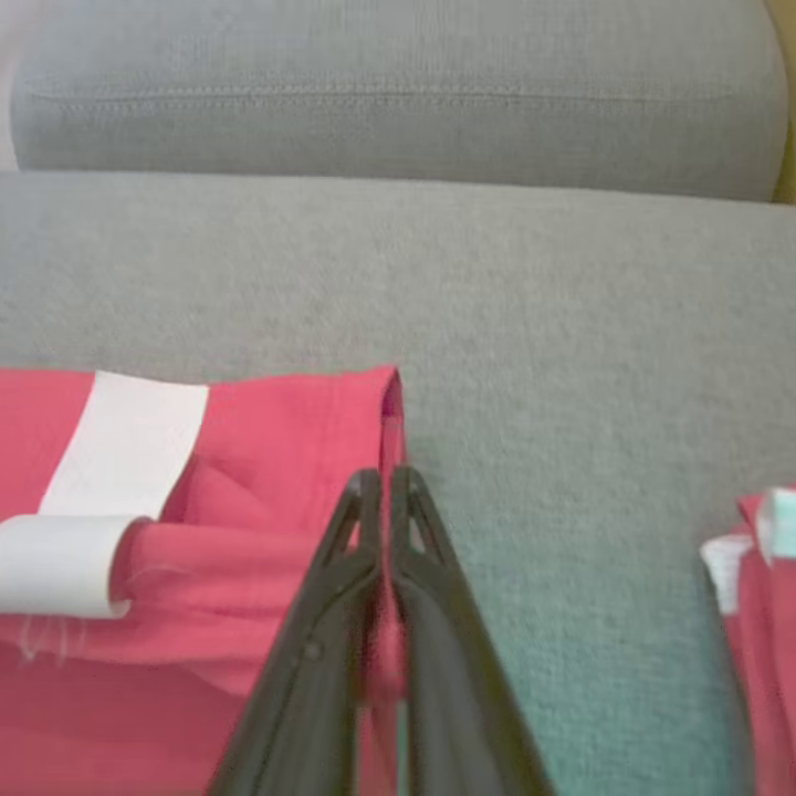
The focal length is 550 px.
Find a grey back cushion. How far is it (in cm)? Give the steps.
Pixel: (389, 88)
Edges: (13, 100), (787, 100)
Size in pixels = 787 - 13 = 774 px
Physical size ≈ 51.1 cm
Distance from the camera = focal length * physical size / size in pixels = 550 * 51.1 / 774 = 36.3 cm
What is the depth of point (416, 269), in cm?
21.7
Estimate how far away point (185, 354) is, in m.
0.199
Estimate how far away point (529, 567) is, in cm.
14.9
